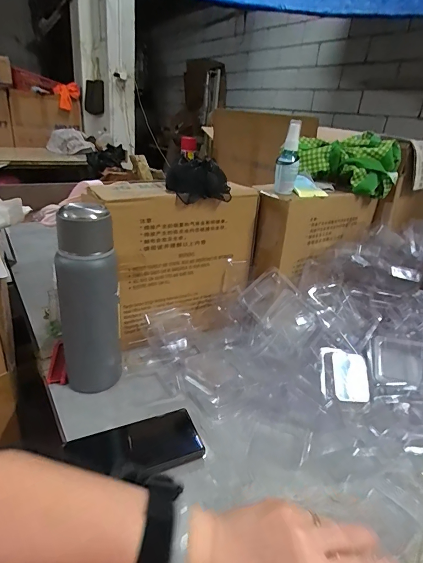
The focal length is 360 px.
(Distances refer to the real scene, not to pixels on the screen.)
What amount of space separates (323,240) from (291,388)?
31.2 cm

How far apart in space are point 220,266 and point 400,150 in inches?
16.99

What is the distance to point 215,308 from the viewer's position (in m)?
0.700

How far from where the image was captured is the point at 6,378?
1.924 feet

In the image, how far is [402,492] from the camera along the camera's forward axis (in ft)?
1.409

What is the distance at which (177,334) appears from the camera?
0.684m

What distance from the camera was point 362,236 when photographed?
2.610ft

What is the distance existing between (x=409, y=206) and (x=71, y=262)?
0.704 m

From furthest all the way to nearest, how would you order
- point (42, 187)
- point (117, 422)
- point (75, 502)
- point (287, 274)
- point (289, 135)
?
point (42, 187), point (287, 274), point (289, 135), point (117, 422), point (75, 502)

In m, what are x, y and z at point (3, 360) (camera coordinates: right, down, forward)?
(-0.333, 0.126, 0.573)

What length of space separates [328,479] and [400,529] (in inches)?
3.29

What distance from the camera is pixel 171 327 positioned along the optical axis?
2.201ft

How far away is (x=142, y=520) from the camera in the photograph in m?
0.252

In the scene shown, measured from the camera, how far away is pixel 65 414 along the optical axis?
49.5 cm

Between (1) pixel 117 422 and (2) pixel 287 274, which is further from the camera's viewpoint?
(2) pixel 287 274

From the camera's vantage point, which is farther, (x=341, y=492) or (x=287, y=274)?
(x=287, y=274)

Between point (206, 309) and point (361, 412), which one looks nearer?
point (361, 412)

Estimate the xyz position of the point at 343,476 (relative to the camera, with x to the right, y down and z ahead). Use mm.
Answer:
(164, 242, 445)

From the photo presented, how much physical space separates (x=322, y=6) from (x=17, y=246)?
204.3 cm

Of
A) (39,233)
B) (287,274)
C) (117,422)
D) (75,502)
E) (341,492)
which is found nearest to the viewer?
(75,502)

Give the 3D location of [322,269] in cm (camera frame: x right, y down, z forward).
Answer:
(22.9, -2.5, 73.6)

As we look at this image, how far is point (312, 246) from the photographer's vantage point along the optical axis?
700 mm

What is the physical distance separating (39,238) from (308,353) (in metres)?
1.032
